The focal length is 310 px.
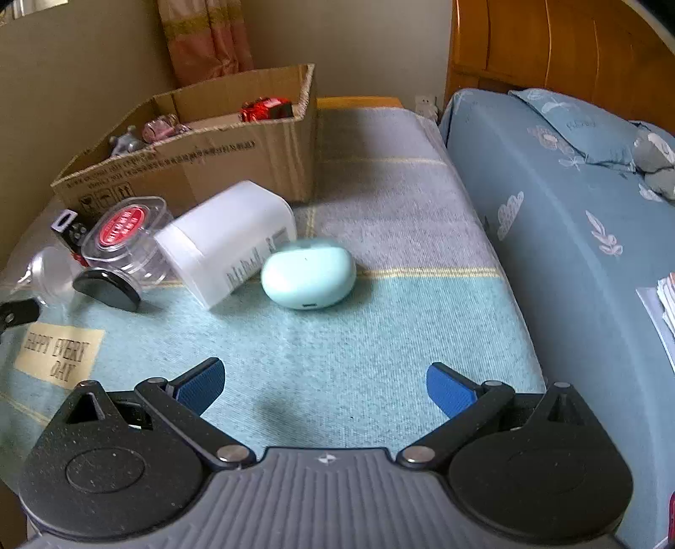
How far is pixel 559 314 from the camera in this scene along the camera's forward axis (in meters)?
0.433

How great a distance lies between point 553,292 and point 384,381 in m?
0.471

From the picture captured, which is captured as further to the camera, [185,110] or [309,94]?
[185,110]

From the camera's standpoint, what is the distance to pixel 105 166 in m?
0.202

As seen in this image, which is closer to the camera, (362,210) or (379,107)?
(362,210)

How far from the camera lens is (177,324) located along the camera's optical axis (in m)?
0.196

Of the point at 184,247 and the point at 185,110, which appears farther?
the point at 185,110

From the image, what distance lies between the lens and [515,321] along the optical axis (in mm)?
181

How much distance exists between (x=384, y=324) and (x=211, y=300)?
10.8 centimetres

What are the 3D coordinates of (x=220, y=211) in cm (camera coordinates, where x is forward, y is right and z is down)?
(19.8, -7.1, -5.2)

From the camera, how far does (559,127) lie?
24.04 inches

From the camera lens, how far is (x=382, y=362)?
0.173m

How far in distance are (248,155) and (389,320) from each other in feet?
0.508

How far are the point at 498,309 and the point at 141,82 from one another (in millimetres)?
938

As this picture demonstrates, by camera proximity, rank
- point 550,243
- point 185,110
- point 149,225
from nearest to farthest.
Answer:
point 149,225, point 185,110, point 550,243

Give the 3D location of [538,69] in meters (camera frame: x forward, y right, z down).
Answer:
(0.704, 0.747, -0.779)

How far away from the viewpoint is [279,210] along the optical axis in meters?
0.202

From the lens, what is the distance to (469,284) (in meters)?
0.202

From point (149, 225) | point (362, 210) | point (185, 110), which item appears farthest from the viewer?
point (185, 110)

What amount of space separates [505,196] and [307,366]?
658 millimetres

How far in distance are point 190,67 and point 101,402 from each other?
986 millimetres

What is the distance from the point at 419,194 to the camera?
0.868 feet

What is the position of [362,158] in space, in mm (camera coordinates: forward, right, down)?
(307, 37, -137)
